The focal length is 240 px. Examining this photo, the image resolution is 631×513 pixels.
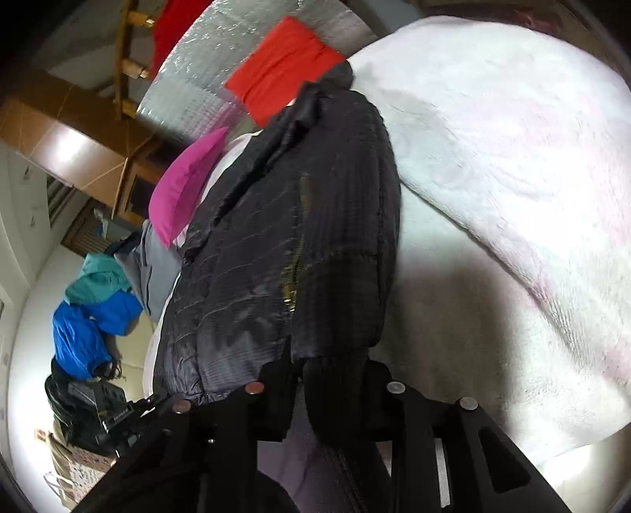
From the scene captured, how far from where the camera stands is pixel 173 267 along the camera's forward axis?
0.765m

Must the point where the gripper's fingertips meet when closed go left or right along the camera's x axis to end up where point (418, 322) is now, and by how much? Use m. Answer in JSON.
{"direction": "right", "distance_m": 0.051}

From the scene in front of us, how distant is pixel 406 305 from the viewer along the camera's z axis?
0.417ft

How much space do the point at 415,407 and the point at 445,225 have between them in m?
0.100

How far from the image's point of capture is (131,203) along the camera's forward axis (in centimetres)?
97.4

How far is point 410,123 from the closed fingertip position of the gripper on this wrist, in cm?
20.0

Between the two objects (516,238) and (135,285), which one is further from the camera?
(135,285)

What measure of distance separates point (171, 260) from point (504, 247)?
3.033 ft

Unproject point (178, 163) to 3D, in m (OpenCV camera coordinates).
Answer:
(-0.449, -0.362, 0.614)

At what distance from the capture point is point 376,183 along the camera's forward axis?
13.9 cm

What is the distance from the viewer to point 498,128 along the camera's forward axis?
4.26 inches

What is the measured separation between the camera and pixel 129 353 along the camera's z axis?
66.5 cm

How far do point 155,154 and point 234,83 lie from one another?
1.737ft

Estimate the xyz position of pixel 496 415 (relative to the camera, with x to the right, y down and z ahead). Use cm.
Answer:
(8.0, 6.2, 7.4)

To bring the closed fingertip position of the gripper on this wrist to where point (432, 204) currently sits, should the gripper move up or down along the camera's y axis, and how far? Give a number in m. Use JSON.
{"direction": "up", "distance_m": 0.081}

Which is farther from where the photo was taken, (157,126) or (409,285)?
(157,126)

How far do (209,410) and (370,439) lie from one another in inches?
2.18

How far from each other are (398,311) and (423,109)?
188 mm

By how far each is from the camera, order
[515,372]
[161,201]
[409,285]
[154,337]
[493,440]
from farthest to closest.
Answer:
[154,337], [161,201], [409,285], [515,372], [493,440]

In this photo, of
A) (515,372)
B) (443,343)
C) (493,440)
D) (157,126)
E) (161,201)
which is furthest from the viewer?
(157,126)

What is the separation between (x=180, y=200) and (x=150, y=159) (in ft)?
1.888

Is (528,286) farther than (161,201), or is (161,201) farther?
(161,201)

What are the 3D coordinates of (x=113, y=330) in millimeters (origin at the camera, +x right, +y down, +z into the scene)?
(-779, 197, 654)

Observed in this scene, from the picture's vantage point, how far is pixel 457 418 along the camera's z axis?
0.061 metres

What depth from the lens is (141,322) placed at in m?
0.746

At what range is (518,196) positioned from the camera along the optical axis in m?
0.092

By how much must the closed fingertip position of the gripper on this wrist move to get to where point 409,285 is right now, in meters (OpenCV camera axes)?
(0.049, -0.032, 0.000)
